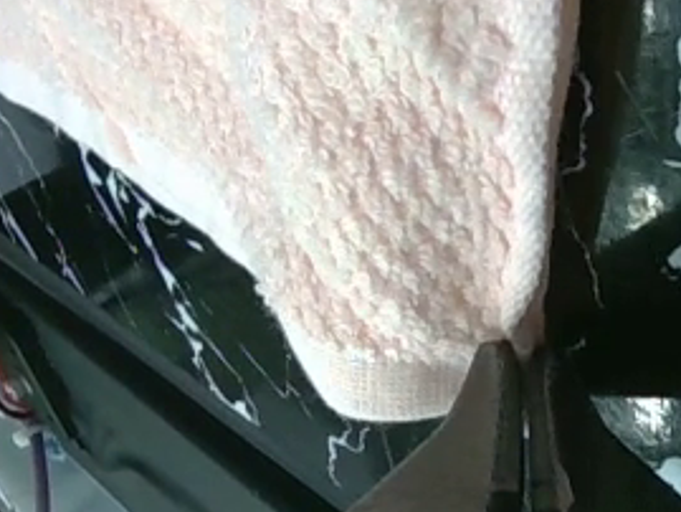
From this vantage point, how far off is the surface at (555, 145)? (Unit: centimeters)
Somewhere near 11.9 centimeters.
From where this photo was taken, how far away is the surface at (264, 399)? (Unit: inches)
10.3 inches, roughly.
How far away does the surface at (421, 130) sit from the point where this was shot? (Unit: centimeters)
It's about 13.2 centimeters away.
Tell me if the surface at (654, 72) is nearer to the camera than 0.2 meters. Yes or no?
Yes
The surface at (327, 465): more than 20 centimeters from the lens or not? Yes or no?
Yes
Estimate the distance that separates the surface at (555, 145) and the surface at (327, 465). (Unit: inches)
Around 6.0 inches.
